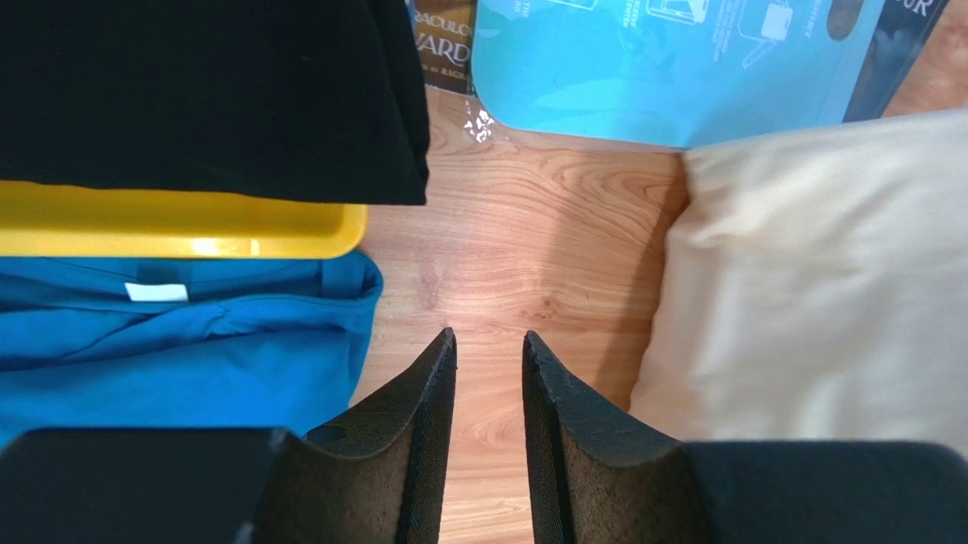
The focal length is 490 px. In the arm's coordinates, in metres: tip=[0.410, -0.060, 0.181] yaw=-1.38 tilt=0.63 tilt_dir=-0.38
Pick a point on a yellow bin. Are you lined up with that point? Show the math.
Yellow bin: pixel (62, 221)
Spot straight below the gripper: (387, 216)
Gap right in the picture: about -0.138 m
Gap up in the picture: about 0.022 m
Picture right, in the arm's axes = (cos(yaw), sin(yaw)) = (cos(-1.38), sin(-1.38)) = (0.190, -0.982)
Picture up, in the arm's axes = (-sin(yaw), cos(yaw)) = (0.982, 0.190)
Move = gap right * picture right + gap up * picture up = -0.138 * (0.190, -0.982) + 0.022 * (0.982, 0.190) = (-0.005, 0.140) m
New position = tip + move = (0.410, -0.060) + (-0.005, 0.140) = (0.405, 0.080) m
Length of the move = sqrt((-0.005)^2 + 0.140^2) = 0.140 m
Lined up (within 0.02 m)? 0.140 >= 0.02, so no
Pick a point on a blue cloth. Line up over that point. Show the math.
Blue cloth: pixel (237, 357)
Spot straight below the gripper: (387, 216)
Gap right in the picture: about -0.093 m
Gap up in the picture: about -0.068 m
Picture right, in the arm's axes = (cos(yaw), sin(yaw)) = (cos(-1.38), sin(-1.38)) = (0.190, -0.982)
Picture up, in the arm's axes = (-sin(yaw), cos(yaw)) = (0.982, 0.190)
Move = gap right * picture right + gap up * picture up = -0.093 * (0.190, -0.982) + (-0.068) * (0.982, 0.190) = (-0.084, 0.078) m
New position = tip + move = (0.410, -0.060) + (-0.084, 0.078) = (0.326, 0.018) m
Length of the move = sqrt((-0.084)^2 + 0.078^2) = 0.115 m
Lined up to begin with (within 0.02 m)? 0.115 >= 0.02, so no
